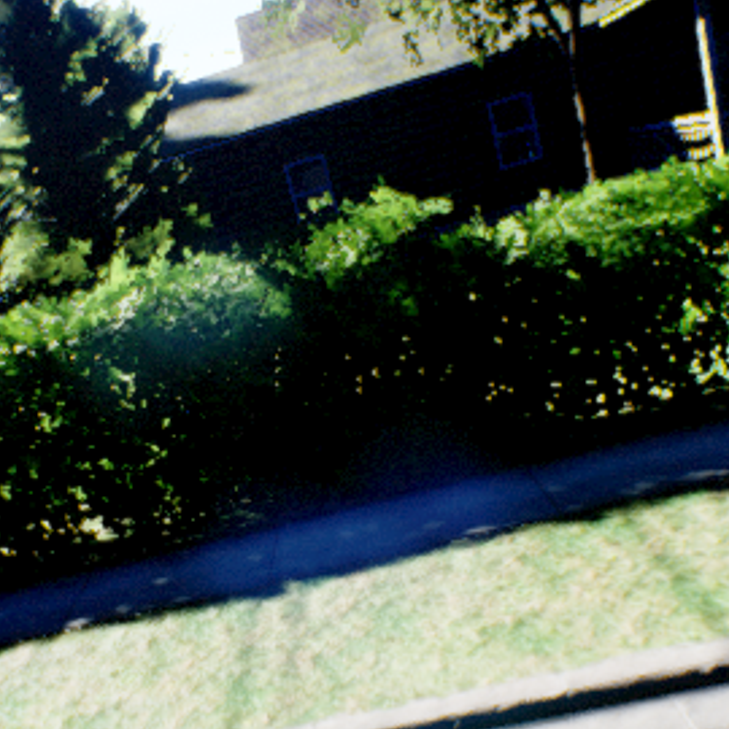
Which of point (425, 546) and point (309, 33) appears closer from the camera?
point (425, 546)

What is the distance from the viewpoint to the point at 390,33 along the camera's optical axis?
2419 cm

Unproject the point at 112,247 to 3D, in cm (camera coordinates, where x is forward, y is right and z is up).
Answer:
(2196, -664, 297)

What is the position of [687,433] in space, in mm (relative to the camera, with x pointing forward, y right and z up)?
(7521, 2604, -609)

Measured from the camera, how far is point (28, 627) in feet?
22.1

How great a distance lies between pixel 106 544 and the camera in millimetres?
7905

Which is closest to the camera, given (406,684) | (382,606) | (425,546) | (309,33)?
(406,684)

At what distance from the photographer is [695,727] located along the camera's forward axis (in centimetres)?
418

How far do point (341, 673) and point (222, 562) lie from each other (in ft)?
7.68

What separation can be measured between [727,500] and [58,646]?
493cm

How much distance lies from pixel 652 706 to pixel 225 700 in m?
2.37

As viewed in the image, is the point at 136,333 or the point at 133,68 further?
the point at 133,68

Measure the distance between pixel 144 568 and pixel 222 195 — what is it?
15.4 meters

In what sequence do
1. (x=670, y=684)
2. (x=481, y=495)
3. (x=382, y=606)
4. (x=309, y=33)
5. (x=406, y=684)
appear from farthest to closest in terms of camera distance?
(x=309, y=33), (x=481, y=495), (x=382, y=606), (x=406, y=684), (x=670, y=684)

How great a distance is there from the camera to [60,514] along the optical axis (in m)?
7.47

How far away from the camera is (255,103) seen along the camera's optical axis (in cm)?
2179

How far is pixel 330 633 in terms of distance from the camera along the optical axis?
5556 millimetres

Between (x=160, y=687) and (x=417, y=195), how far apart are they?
17754 mm

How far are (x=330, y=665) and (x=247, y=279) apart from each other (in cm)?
360

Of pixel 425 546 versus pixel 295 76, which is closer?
pixel 425 546

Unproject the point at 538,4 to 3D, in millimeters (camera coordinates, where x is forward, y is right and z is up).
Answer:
(12385, 2220, 4774)

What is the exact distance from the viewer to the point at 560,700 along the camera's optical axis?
447 centimetres

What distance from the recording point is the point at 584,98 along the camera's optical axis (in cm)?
1244
